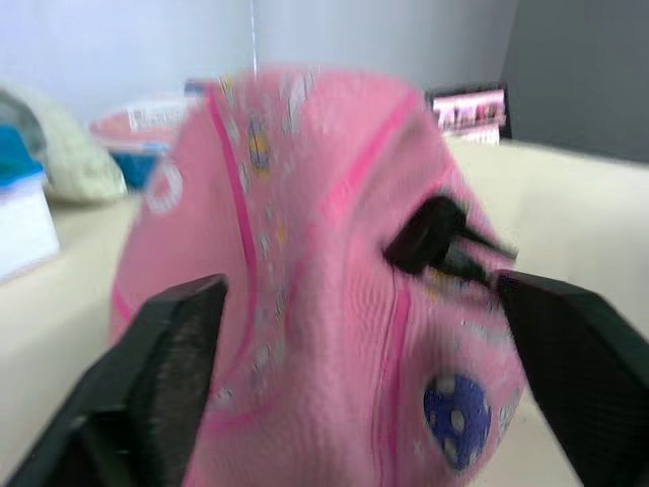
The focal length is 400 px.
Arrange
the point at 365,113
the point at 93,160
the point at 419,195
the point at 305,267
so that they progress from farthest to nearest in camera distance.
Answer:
the point at 93,160 > the point at 419,195 > the point at 365,113 > the point at 305,267

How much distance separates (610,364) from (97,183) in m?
0.413

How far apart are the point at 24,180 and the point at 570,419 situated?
1.109ft

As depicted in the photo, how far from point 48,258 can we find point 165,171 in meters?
0.245

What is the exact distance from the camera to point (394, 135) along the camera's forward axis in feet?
0.422

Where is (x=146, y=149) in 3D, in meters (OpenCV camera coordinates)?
(-0.180, -0.093, 0.401)

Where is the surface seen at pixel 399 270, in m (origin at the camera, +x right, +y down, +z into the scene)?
(0.023, 0.009, 0.124)

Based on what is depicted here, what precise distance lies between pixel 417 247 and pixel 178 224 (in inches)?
3.07

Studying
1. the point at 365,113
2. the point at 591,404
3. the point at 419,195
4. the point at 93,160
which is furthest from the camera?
the point at 93,160

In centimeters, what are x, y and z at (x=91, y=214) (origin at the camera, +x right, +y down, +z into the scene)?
(-22.3, -2.6, 37.7)

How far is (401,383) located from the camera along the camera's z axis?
0.324ft

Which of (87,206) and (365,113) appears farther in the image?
(87,206)

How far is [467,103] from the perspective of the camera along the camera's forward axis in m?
0.924

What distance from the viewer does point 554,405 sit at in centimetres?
7.7

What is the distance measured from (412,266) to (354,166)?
0.130 feet

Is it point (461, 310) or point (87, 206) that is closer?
point (461, 310)

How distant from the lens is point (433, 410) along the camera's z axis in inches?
3.90

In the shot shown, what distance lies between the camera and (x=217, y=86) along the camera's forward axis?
128mm

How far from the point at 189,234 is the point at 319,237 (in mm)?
57

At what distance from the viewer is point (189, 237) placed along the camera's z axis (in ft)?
0.427

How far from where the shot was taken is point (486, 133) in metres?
0.970

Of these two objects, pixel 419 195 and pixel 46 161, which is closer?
pixel 419 195

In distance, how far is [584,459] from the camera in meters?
0.069
